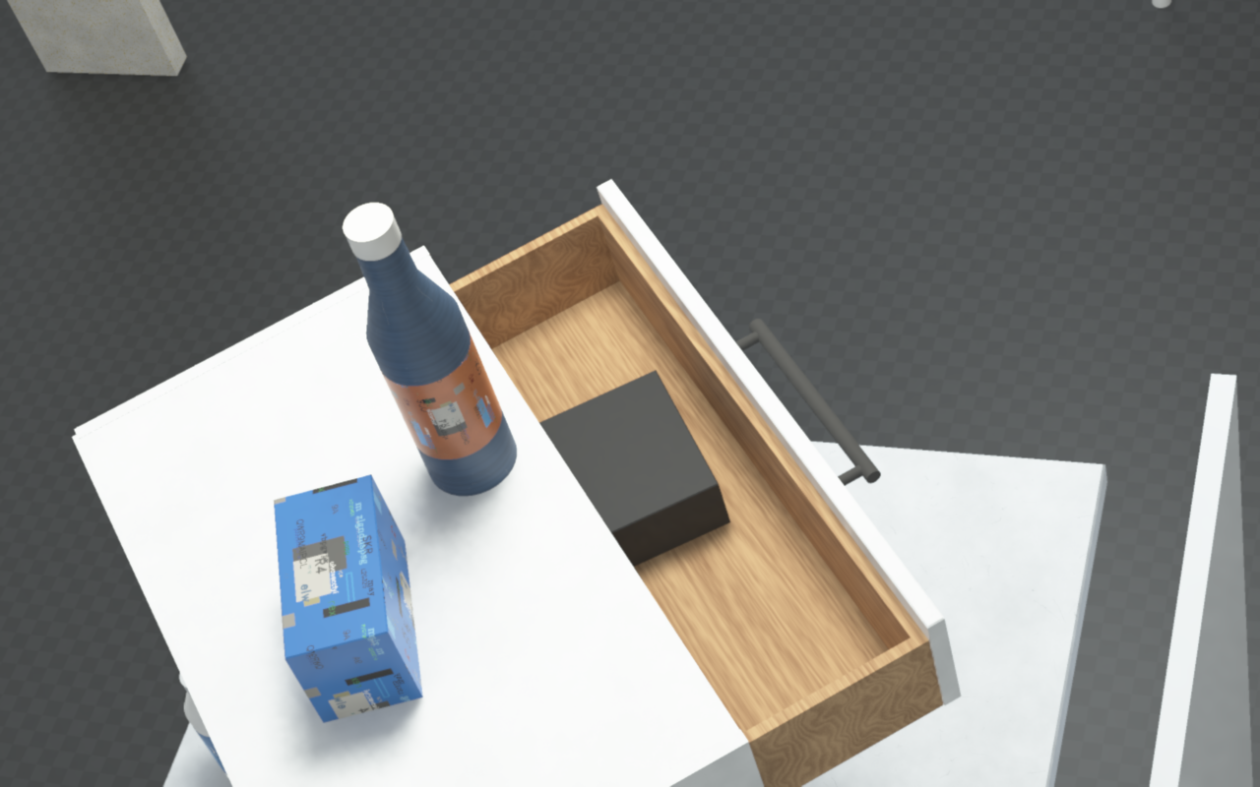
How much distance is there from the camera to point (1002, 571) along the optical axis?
207.4 centimetres

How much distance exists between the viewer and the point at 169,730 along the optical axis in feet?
10.483

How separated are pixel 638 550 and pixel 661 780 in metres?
0.245

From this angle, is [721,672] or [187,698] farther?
[187,698]

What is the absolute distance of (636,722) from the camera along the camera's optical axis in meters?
1.431

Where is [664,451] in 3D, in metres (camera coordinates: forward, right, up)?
(1.625, 0.023, -0.038)

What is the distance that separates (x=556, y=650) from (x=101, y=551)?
81.12 inches

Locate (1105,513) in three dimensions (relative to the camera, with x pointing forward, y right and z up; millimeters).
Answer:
(3090, 605, -152)

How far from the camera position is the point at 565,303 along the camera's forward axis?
1.781 meters

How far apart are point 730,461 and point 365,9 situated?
2506mm

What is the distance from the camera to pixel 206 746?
2070mm

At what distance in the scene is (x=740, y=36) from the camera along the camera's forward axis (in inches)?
149.02

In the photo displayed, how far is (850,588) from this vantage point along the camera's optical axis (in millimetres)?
1562

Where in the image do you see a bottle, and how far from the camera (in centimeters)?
[429,362], 146.3 centimeters

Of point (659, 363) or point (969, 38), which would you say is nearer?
point (659, 363)

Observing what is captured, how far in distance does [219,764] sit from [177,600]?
568 mm

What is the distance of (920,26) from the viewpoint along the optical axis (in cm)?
371.3
